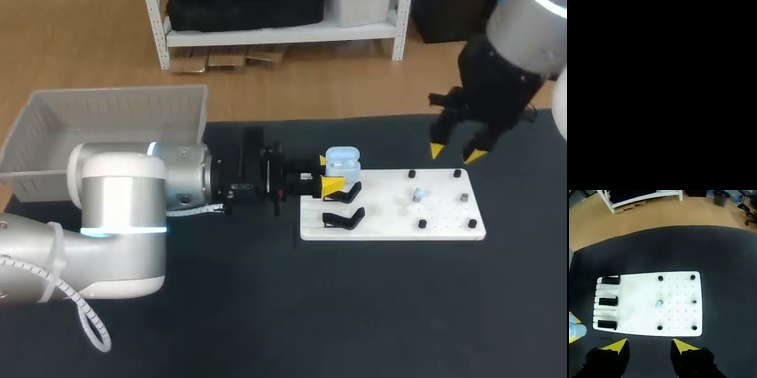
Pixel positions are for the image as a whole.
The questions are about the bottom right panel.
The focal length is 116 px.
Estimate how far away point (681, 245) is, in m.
0.301
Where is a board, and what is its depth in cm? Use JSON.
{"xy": [673, 320], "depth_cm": 26.5}
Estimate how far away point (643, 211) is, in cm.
130.7
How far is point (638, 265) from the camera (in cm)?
31.4
